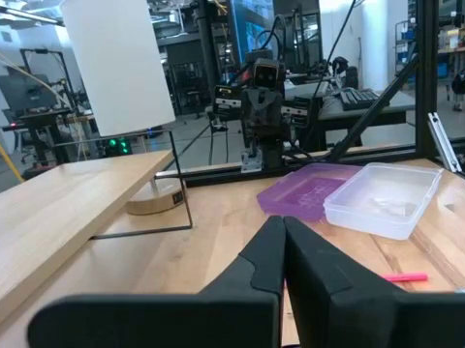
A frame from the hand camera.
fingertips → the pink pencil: 31.0 cm
